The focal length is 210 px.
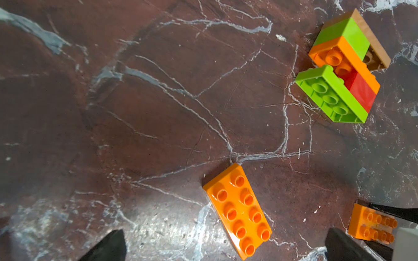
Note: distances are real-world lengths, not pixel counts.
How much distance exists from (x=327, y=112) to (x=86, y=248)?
0.22m

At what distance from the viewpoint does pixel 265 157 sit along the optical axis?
0.579 ft

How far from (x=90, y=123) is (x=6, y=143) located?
0.129 feet

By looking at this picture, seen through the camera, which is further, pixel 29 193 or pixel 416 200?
pixel 416 200

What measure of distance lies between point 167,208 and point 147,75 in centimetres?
8.7

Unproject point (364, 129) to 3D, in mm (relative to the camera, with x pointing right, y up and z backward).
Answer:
(174, 1, -219)

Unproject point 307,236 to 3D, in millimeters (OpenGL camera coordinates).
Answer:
(95, -95, -198)

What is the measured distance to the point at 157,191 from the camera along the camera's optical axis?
14.7cm

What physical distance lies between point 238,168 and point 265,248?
0.08 meters

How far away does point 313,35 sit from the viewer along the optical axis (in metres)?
0.19

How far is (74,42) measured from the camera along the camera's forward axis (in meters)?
0.12

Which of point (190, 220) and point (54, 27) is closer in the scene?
point (54, 27)

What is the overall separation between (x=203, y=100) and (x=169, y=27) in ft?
0.17

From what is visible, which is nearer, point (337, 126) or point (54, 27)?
point (54, 27)

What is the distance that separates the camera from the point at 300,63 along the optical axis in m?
0.18

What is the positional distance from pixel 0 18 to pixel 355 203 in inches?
12.48

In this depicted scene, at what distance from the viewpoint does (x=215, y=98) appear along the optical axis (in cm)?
15.7

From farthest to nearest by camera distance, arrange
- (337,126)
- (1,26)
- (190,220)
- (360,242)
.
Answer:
(360,242) > (337,126) > (190,220) > (1,26)

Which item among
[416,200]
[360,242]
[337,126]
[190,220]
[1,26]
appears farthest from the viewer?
[416,200]

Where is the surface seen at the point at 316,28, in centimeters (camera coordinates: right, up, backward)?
(10.2, 9.1, -18.7)

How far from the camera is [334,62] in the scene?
176 millimetres

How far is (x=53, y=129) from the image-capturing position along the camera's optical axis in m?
0.12

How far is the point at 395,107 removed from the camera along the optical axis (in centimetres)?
23.8
